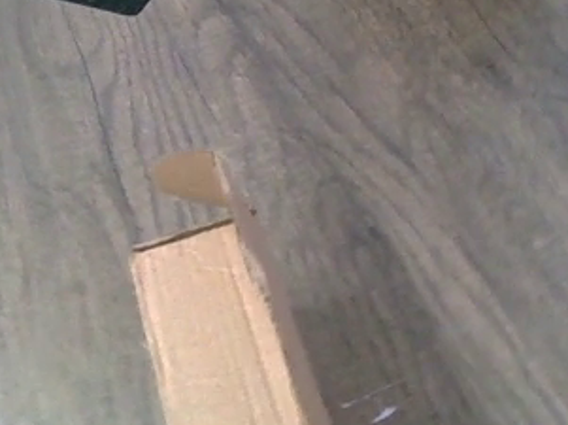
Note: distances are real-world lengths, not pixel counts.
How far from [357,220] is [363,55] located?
0.123 m

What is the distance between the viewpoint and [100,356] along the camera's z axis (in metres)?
0.358

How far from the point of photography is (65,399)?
0.347 m

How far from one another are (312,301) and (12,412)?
15.0 cm

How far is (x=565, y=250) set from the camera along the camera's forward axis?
1.284 ft

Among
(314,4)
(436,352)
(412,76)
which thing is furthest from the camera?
(314,4)

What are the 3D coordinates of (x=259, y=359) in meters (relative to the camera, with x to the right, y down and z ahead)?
(-0.009, 0.050, 0.259)

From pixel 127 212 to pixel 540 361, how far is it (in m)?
0.222

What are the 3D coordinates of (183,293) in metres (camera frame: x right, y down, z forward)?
(-0.037, 0.029, 0.274)

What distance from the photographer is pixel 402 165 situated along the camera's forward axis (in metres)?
0.419

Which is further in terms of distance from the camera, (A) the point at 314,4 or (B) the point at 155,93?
(A) the point at 314,4

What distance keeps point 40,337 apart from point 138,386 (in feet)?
0.183

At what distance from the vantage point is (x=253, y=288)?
27.2 centimetres

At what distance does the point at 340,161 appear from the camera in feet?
1.380

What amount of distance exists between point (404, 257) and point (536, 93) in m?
0.147

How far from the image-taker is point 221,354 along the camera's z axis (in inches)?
10.29

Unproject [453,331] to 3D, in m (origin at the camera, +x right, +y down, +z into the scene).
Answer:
(0.082, 0.057, 0.367)

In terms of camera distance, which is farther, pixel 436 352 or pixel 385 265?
pixel 385 265

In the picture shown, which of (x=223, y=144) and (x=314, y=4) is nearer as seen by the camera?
(x=223, y=144)

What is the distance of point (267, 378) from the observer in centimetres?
25.6

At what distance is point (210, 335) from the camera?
0.265m

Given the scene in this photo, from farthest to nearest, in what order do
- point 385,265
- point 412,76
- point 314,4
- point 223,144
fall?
point 314,4, point 412,76, point 223,144, point 385,265

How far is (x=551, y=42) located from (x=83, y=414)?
358 millimetres
